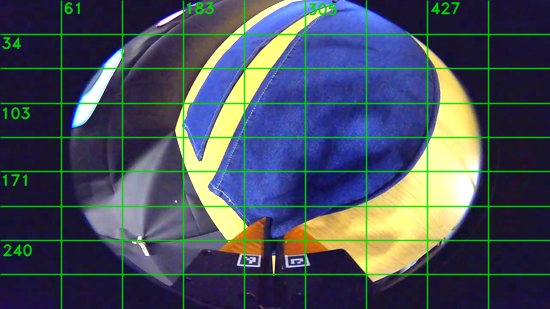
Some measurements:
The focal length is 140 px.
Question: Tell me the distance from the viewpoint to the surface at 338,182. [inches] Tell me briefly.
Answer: 3.9 inches, roughly.

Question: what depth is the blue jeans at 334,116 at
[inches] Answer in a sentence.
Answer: It's 4.1 inches away.

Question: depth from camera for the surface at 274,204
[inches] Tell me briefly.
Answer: Close to 5.4 inches.

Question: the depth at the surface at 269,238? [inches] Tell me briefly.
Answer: 3.6 inches from the camera.

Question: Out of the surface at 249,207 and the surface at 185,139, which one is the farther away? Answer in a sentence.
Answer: I'd go with the surface at 185,139.

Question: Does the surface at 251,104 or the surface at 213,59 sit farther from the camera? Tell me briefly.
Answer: The surface at 213,59, I'd say.

